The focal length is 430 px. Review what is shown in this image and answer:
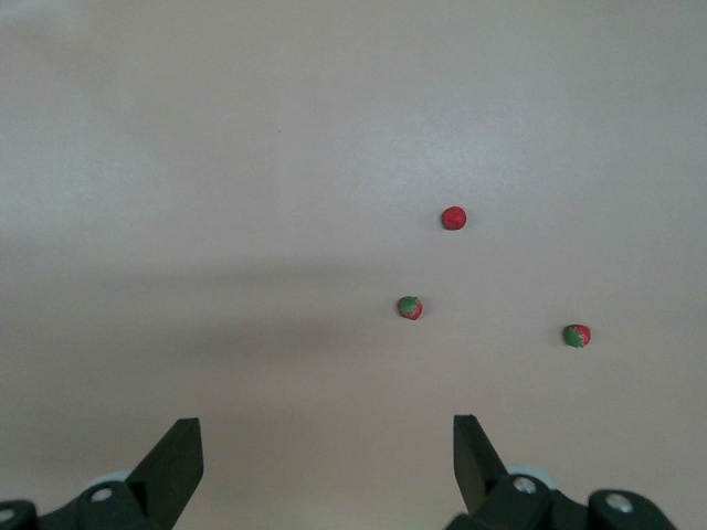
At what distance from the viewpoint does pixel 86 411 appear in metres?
0.679

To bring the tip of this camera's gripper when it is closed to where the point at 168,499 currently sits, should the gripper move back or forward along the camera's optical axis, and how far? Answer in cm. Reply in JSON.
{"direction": "back", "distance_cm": 3.9}

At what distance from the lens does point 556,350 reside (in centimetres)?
62.5

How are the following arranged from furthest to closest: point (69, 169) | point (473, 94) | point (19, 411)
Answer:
point (19, 411) > point (69, 169) > point (473, 94)

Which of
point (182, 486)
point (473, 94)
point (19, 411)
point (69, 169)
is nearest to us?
point (182, 486)

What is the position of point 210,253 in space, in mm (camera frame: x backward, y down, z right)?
(-629, -20, -215)

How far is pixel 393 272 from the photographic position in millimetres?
619

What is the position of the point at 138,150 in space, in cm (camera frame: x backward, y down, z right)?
(-61.0, -16.7, -31.3)

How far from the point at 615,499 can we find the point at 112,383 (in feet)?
2.422

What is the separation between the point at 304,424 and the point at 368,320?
197 millimetres

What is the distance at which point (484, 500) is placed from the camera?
4.14 inches

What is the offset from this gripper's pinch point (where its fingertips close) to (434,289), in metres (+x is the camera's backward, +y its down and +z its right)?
(-0.456, -0.026, 0.124)

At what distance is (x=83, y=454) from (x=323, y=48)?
734 mm

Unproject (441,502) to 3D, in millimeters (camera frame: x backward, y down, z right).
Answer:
(-675, 376, 135)

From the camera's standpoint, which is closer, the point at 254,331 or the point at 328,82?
the point at 328,82

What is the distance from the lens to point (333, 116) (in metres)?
0.588

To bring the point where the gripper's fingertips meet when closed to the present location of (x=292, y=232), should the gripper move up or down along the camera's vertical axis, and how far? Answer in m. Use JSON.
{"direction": "up", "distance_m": 0.109}

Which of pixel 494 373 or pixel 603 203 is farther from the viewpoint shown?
pixel 494 373

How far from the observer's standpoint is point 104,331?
657 millimetres

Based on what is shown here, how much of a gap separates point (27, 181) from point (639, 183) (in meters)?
0.877

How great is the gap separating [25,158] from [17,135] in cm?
3.4

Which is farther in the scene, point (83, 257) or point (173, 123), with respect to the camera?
point (83, 257)

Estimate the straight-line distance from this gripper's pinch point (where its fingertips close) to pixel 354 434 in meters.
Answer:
0.540

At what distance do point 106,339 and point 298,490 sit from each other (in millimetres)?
387

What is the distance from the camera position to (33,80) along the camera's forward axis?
0.603 metres

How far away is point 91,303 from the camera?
25.64 inches

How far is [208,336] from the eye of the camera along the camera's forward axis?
65.0cm
